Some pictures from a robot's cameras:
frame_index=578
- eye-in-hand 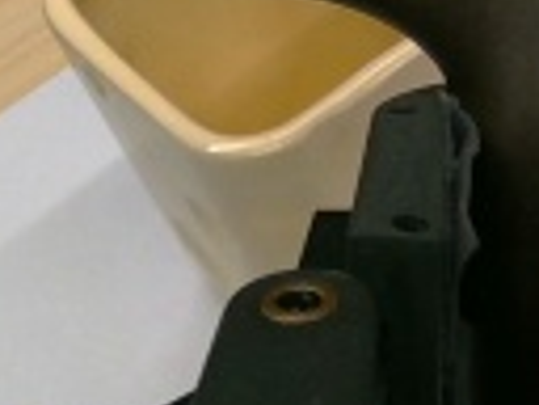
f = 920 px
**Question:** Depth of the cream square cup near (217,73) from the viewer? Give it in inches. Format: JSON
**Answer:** {"answer_in": 9.7}

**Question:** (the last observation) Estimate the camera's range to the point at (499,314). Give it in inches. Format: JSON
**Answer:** {"answer_in": 3.8}

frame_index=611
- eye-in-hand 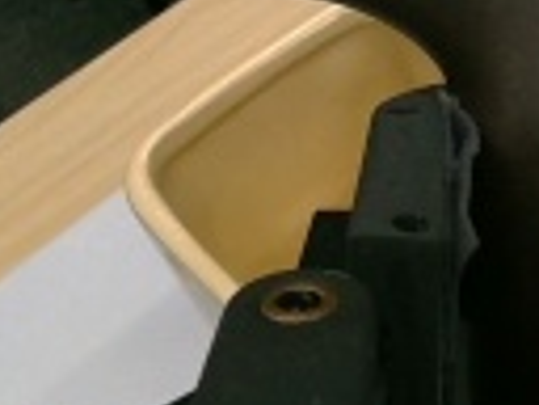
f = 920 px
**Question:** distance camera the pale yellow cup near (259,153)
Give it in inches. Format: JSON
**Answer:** {"answer_in": 9.1}

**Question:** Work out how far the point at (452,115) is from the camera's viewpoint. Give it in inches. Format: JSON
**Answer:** {"answer_in": 3.7}

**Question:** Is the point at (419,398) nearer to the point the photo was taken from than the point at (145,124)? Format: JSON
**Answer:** {"answer": true}

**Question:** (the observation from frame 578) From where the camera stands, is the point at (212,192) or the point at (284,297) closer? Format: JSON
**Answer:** {"answer": "point at (284,297)"}

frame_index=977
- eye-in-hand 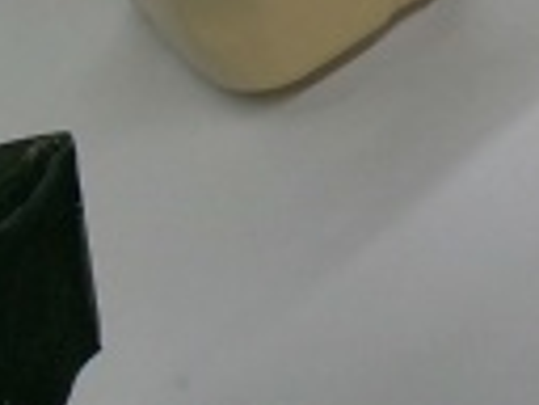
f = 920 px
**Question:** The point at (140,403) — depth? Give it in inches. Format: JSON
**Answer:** {"answer_in": 8.2}

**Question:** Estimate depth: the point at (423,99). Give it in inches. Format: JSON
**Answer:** {"answer_in": 9.2}

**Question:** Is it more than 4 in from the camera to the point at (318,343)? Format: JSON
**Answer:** {"answer": true}

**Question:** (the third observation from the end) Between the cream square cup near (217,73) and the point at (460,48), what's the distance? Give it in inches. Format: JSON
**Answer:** {"answer_in": 6.2}

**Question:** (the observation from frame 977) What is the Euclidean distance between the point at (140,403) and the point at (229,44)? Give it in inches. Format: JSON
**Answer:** {"answer_in": 3.3}

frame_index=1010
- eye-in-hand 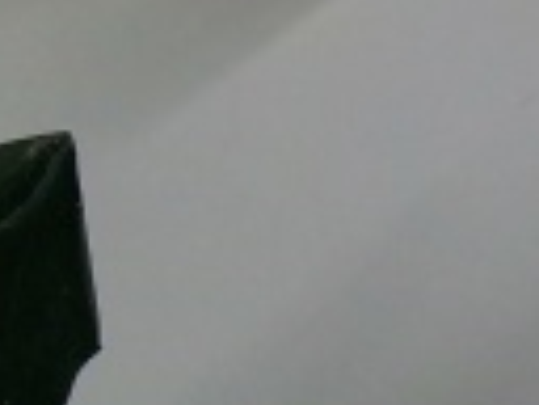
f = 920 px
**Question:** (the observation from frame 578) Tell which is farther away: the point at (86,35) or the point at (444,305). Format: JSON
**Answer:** {"answer": "point at (86,35)"}

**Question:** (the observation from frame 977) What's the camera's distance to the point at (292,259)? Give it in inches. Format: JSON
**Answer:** {"answer_in": 8.5}

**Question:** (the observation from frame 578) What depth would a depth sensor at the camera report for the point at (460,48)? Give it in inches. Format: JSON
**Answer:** {"answer_in": 3.7}

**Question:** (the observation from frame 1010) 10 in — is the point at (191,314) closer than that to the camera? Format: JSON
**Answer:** {"answer": true}

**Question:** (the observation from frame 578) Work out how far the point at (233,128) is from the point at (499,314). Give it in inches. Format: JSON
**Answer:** {"answer_in": 6.7}

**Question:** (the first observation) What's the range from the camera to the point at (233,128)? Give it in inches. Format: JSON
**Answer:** {"answer_in": 10.2}

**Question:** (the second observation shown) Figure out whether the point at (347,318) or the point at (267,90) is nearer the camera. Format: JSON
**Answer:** {"answer": "point at (347,318)"}

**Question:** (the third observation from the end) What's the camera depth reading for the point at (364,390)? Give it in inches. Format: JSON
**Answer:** {"answer_in": 2.5}

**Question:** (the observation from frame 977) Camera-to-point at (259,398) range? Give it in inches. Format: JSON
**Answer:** {"answer_in": 7.9}

